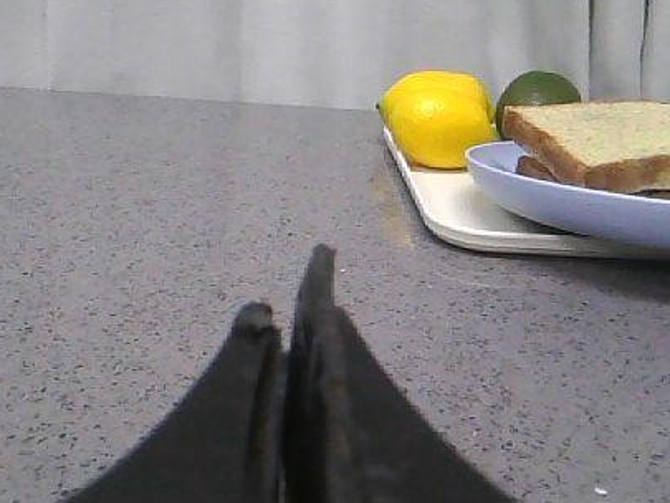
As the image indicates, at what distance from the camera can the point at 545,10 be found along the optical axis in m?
0.761

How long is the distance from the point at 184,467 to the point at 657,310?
380 millimetres

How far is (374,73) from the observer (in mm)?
780

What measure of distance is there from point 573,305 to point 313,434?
1.105 ft

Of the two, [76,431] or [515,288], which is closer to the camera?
[76,431]

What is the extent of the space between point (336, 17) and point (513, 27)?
170 mm

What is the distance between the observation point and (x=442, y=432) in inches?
11.73

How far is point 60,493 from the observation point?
25.2 centimetres

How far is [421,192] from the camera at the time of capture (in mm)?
547

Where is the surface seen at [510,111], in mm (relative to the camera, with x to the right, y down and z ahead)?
(113, -90, 523)

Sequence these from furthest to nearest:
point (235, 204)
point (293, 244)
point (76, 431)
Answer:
point (235, 204)
point (293, 244)
point (76, 431)

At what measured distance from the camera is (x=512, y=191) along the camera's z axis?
439 mm

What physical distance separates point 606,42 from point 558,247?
40.3cm

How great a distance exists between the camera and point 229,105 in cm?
76.8

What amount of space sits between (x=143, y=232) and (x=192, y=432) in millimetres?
383

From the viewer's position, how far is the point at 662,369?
354 mm

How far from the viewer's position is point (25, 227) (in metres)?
0.441

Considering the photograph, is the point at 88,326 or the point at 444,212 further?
the point at 444,212

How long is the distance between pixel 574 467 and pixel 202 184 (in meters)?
0.322

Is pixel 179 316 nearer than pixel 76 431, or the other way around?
pixel 76 431

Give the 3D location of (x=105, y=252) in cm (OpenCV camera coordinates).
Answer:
(-12.0, 0.0, 41.9)

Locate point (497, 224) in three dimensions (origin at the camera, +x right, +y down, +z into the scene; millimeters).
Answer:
(98, -17, 497)

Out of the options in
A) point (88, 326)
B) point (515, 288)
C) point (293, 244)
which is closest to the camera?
point (88, 326)
